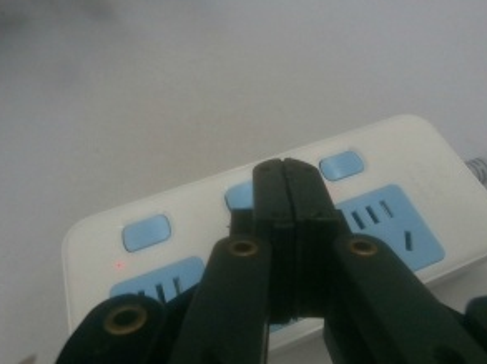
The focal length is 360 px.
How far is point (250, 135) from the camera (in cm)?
20.0
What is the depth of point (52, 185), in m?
0.18
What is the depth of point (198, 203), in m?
0.14
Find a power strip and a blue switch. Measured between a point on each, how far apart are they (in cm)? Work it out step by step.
Power strip: at (411, 198), depth: about 14.5 cm
Blue switch: at (147, 233), depth: about 13.8 cm
Difference in the image plane: about 10.5 cm
Depth difference = 14.5 - 13.8 = 0.7 cm
Total distance = sqrt(difference in the image plane^2 + depth difference^2) = sqrt(10.5^2 + 0.7^2) = 10.5 cm
